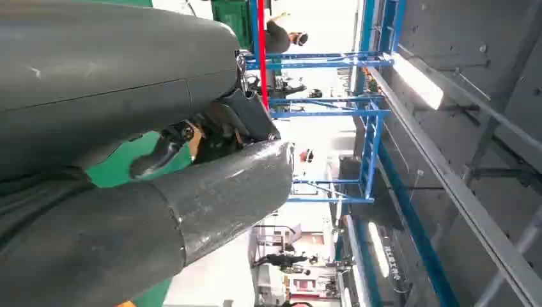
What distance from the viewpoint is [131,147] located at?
0.562m
